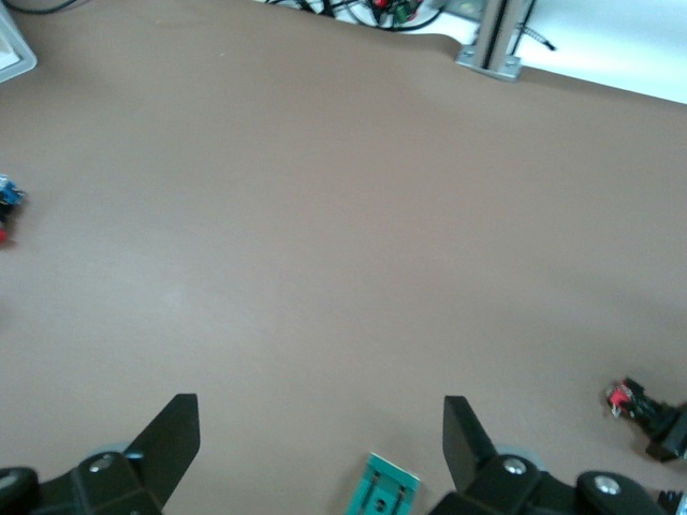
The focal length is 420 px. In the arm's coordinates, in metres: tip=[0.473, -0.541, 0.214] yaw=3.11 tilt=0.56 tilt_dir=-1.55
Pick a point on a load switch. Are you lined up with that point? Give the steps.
Load switch: at (381, 488)
Where the gripper would land: (346, 448)
Gap right in the image: about 0.027 m
Gap up in the image: about -0.029 m
Image right, in the arm's axes = (cos(yaw), sin(yaw)) = (cos(3.11), sin(3.11)) = (-1.000, 0.032)
Image up, in the arm's axes = (-sin(yaw), cos(yaw)) = (-0.032, -1.000)
Move = gap right * image right + gap up * image up = 0.027 * (-1.000, 0.032) + (-0.029) * (-0.032, -1.000) = (-0.026, 0.030) m
Goal = tip + move = (0.473, -0.541) + (-0.026, 0.030) = (0.447, -0.511) m
Length of the move = sqrt((-0.026)^2 + 0.030^2) = 0.040 m
Lined up (within 0.02 m)? 0.040 >= 0.02, so no
